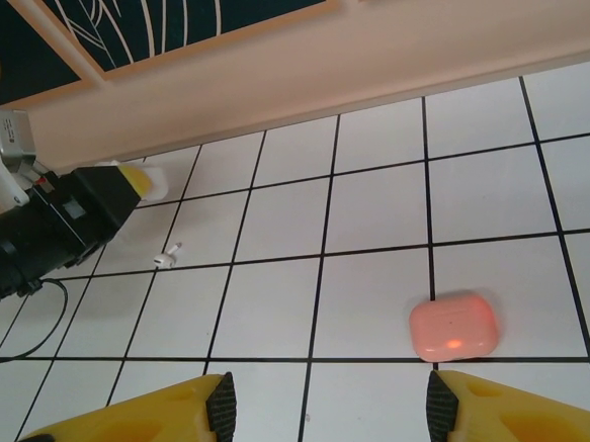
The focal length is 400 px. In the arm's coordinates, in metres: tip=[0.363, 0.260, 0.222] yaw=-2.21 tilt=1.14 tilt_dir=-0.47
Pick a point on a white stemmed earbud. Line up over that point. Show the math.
White stemmed earbud: at (165, 260)
Where the gripper would land: below the image
Gap right in the image ≈ -0.254 m
Gap up in the image ≈ 0.224 m
Image right, in the arm's axes = (cos(yaw), sin(yaw)) = (cos(-2.21), sin(-2.21)) = (-0.597, -0.803)
Image up, in the arm's axes = (-sin(yaw), cos(yaw)) = (0.803, -0.597)
Move = gap right × image right + gap up × image up = -0.254 × (-0.597, -0.803) + 0.224 × (0.803, -0.597) = (0.332, 0.070) m
Goal = tip + move = (0.363, 0.260) + (0.332, 0.070) = (0.695, 0.330) m
Distance to move = √(0.332² + 0.070²) = 0.339 m
Lined up already (within 0.02 m)? 0.339 ≥ 0.02, so no
